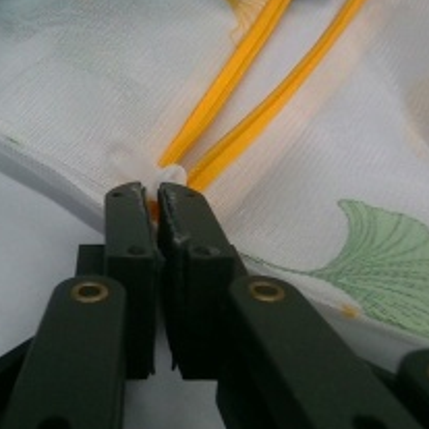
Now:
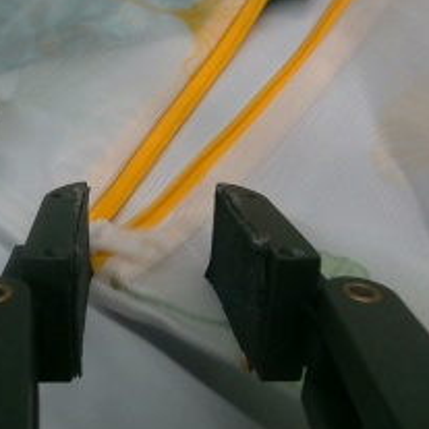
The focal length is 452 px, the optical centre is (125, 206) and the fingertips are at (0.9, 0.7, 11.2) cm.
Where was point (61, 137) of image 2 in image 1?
[114, 95]
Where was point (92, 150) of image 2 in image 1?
[149, 106]
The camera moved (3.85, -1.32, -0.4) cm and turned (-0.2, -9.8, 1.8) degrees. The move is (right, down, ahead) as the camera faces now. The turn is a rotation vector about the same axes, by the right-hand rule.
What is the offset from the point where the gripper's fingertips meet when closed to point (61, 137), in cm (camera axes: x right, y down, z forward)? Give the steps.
Same point in image 1: (114, 95)
Lens distortion: small
Corrected for the turn = (114, 95) rotated by (0.2, 9.8, -1.8) degrees = (188, 91)
Shift in x = 188 - 61 = 127 px
Pixels from centre = 188 - 125 = 63 px
Depth = (focal length * move right - pixels from centre * move ahead) / shift = (452 * 3.85 - 63 * (-0.4)) / 127 = (1740.2 - (-25.2)) / 127 = 1765.4 / 127 = 13.9 cm
Right of the camera = (x - centre x) * depth / focal length = (61 - 125) * 13.9 / 452 = -2.0 cm
Down from the camera = (y - centre y) * depth / focal length = (137 - 206) * 13.9 / 452 = -2.1 cm
From the fingertips = (right, down, depth) - fingertips = (-2.0, -2.1, 13.9) - (0.9, 0.7, 11.2) = (-2.9, -2.8, 2.7) cm
Would closing now pinch that exact spot? no
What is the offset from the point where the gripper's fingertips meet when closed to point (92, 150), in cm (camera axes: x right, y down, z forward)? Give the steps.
Same point in image 1: (149, 106)
Lens distortion: small
Corrected for the turn = (149, 106) rotated by (0.2, 9.8, -1.8) degrees = (225, 100)
Shift in x = 225 - 92 = 133 px
Pixels from centre = 225 - 125 = 100 px
Depth = (focal length * move right - pixels from centre * move ahead) / shift = (452 * 3.85 - 100 * (-0.4)) / 133 = (1740.2 - (-40)) / 133 = 1780.2 / 133 = 13.4 cm
Right of the camera = (x - centre x) * depth / focal length = (92 - 125) * 13.4 / 452 = -1.0 cm
Down from the camera = (y - centre y) * depth / focal length = (150 - 206) * 13.4 / 452 = -1.7 cm
From the fingertips = (right, down, depth) - fingertips = (-1.0, -1.7, 13.4) - (0.9, 0.7, 11.2) = (-1.9, -2.4, 2.2) cm
Would closing now pinch that exact spot? no
